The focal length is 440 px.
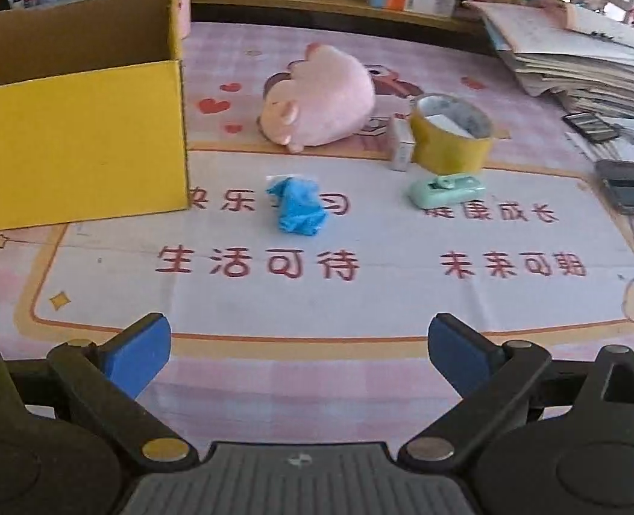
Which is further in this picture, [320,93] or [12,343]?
[320,93]

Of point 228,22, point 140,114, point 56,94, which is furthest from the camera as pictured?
point 228,22

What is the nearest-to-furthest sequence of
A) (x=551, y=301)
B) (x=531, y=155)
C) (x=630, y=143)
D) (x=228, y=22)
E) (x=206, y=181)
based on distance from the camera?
(x=551, y=301)
(x=206, y=181)
(x=531, y=155)
(x=630, y=143)
(x=228, y=22)

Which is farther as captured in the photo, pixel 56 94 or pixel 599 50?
pixel 599 50

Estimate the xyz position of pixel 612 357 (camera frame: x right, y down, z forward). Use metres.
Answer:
(0.062, 0.023, 0.078)

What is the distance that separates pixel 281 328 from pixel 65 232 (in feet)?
0.57

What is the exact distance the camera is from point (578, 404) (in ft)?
0.21

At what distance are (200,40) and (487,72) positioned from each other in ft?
1.42

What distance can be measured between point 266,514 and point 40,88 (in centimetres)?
26.9

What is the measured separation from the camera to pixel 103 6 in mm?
361

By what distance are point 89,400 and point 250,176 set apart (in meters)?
0.31

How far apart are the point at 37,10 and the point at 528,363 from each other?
1.612 feet

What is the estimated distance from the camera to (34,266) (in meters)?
0.27

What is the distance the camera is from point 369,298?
0.29 m

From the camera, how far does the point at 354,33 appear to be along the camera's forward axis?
67.7 centimetres

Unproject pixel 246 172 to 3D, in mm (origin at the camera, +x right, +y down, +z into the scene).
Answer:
(-58, -71, 367)

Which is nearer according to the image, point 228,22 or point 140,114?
point 140,114

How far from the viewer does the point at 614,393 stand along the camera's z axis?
0.247 ft

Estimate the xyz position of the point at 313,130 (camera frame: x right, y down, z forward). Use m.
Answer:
(-0.003, -0.107, 0.371)

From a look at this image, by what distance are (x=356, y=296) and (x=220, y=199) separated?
5.17 inches

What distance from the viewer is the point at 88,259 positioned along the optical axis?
0.925 feet

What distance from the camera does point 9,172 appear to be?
251mm

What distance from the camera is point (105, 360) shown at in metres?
0.09
